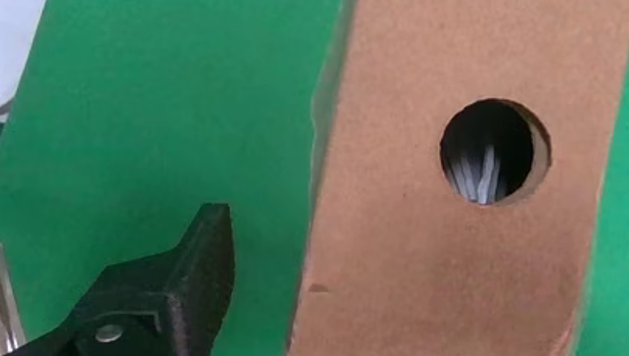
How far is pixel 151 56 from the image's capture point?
14.21 inches

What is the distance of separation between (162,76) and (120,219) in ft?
0.253

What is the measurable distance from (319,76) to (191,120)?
0.069 metres

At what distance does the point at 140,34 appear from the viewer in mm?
362

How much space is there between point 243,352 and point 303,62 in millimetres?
151

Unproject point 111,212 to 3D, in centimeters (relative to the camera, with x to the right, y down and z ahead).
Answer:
(-10.3, 1.8, 36.8)

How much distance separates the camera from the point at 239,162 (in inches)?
13.92

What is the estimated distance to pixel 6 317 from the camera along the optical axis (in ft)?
1.197

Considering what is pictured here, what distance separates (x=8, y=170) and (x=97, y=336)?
298 mm

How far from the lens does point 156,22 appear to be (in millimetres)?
360

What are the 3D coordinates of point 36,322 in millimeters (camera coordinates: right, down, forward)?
(-144, 76, 376)

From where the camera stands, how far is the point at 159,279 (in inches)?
4.84

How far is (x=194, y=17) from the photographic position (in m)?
0.356

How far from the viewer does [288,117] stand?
0.348m
